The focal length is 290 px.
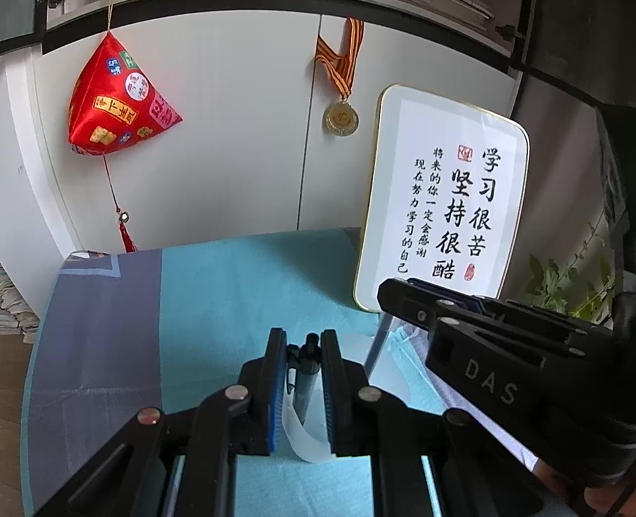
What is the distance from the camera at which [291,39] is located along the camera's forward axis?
14.37 inches

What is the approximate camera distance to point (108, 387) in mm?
193

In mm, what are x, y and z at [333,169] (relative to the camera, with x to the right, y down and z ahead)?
(32, -179, 562)

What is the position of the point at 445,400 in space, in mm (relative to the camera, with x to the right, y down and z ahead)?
(126, 137, 236)

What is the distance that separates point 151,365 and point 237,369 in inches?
3.33

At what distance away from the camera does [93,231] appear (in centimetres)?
47.8

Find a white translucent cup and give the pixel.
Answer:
[307, 442]

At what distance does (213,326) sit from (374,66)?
1.620 feet

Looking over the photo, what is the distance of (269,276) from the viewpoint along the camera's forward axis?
12.86 inches

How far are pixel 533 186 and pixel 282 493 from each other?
82.6 centimetres

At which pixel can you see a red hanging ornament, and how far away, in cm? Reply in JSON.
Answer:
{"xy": [118, 105], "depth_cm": 26.3}

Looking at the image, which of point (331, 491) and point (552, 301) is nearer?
point (331, 491)

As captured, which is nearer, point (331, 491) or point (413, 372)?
point (331, 491)

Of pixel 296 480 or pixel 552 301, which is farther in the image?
pixel 552 301

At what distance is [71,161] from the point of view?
0.363m

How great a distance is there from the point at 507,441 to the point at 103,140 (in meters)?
0.587

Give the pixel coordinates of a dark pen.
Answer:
[305,376]

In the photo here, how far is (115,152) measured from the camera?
1.287 feet

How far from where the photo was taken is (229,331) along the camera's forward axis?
0.873ft

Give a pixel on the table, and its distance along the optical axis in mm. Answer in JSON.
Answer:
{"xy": [230, 288], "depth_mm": 306}

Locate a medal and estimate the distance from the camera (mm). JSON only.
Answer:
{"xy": [339, 119], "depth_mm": 484}

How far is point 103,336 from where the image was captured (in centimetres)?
22.9
